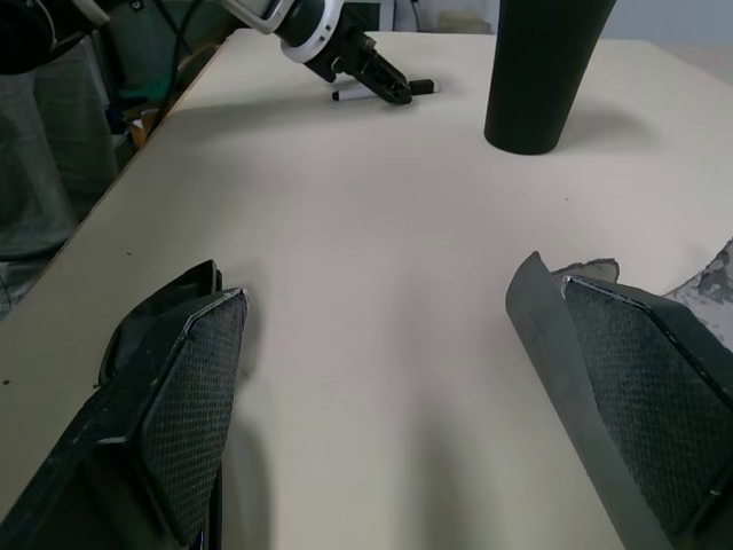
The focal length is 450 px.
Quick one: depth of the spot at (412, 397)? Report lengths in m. 0.183
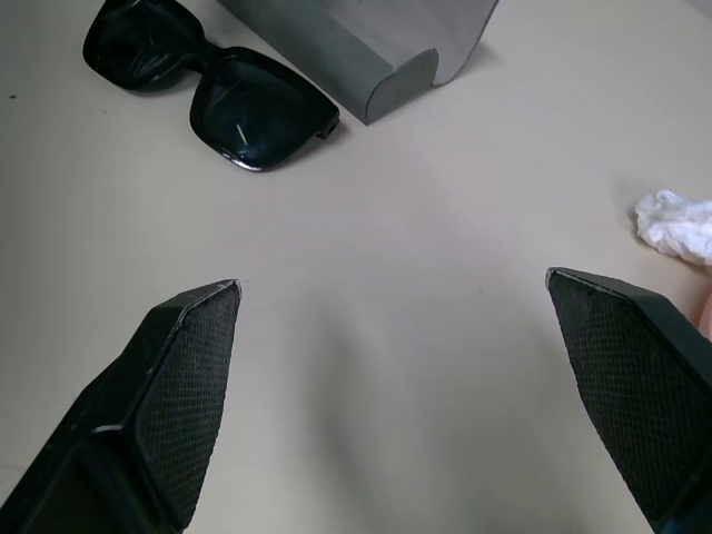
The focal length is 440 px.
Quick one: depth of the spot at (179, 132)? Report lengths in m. 0.211
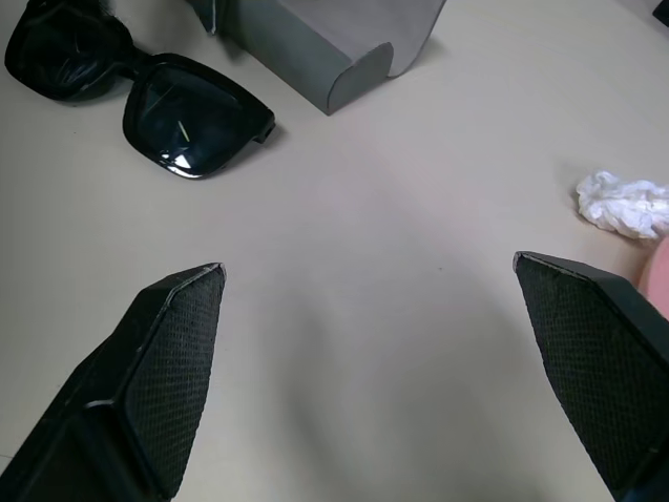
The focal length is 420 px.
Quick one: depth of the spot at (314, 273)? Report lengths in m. 0.180
